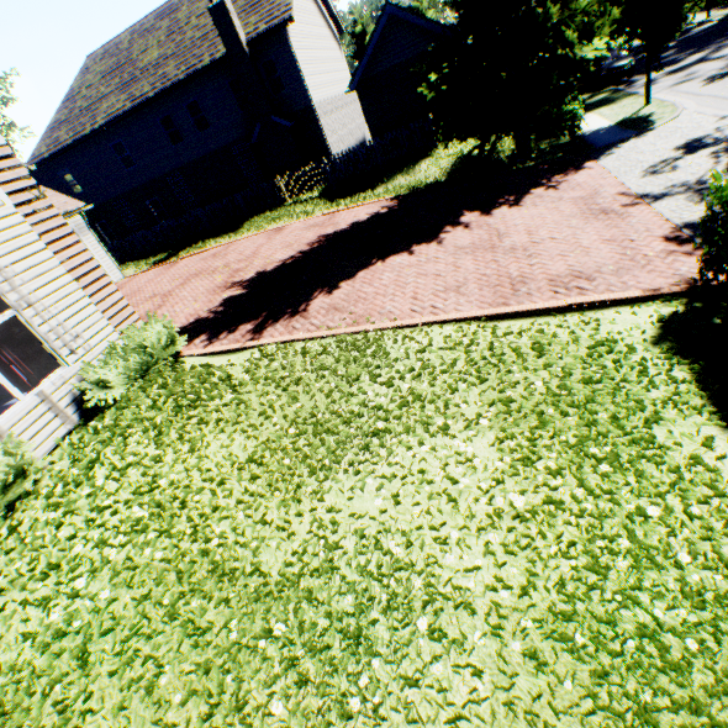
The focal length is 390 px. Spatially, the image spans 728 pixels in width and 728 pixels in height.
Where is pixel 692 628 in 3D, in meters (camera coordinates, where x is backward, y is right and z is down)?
(-2.99, 2.46, 1.98)

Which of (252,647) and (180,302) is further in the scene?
(180,302)

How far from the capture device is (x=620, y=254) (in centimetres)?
777

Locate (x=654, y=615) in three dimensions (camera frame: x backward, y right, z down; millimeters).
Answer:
(-3073, 2235, 1933)

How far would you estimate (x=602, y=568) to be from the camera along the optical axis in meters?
3.45

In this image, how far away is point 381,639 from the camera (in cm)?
338

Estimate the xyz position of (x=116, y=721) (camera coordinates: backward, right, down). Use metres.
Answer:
(-3.31, -2.07, 2.98)

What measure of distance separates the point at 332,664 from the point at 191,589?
1.72m

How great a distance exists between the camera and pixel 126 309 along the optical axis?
9037 millimetres

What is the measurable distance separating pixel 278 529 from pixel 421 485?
5.58 feet

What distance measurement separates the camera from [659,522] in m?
3.61

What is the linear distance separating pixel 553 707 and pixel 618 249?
312 inches

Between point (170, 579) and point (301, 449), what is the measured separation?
6.76ft

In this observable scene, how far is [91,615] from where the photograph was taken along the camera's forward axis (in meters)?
3.96

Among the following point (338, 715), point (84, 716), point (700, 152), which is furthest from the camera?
point (700, 152)

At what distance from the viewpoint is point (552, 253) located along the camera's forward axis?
8506 millimetres

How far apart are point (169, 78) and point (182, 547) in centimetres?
2566

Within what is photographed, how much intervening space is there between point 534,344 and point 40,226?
30.8ft

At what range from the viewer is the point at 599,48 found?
38.1 feet

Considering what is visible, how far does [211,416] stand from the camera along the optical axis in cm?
645

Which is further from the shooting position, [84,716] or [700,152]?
[700,152]

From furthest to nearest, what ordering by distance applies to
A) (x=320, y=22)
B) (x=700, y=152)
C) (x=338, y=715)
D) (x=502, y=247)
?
(x=320, y=22) > (x=700, y=152) > (x=502, y=247) > (x=338, y=715)
